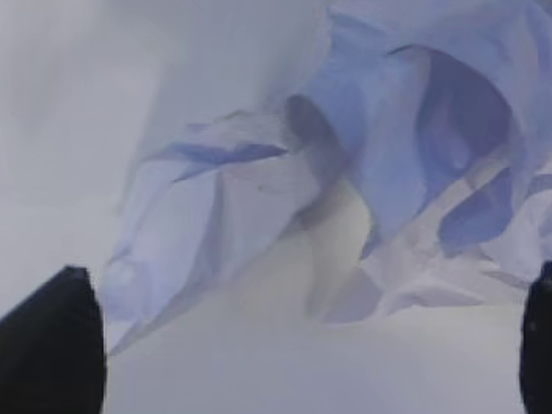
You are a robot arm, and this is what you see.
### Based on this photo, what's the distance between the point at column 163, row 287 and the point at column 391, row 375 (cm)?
9.8

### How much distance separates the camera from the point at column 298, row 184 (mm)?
192

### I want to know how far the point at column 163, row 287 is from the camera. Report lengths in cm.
20.2

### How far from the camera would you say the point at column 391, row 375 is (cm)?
26.4

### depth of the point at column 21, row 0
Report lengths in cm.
24.2

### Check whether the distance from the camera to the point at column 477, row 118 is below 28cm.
Yes.

